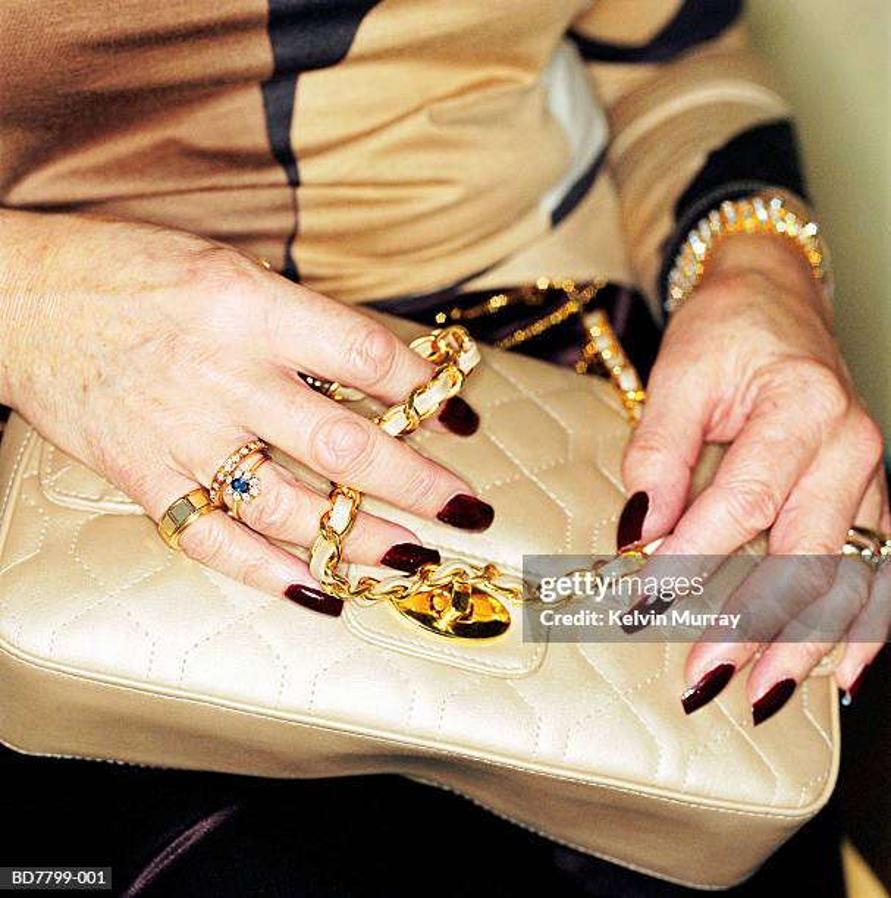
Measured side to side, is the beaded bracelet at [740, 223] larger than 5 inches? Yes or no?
No
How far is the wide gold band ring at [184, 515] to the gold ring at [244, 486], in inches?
0.9 inches
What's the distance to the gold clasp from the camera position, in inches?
20.0 inches
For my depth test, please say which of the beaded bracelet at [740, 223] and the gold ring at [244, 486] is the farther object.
The beaded bracelet
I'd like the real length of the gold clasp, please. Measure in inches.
1.6 inches
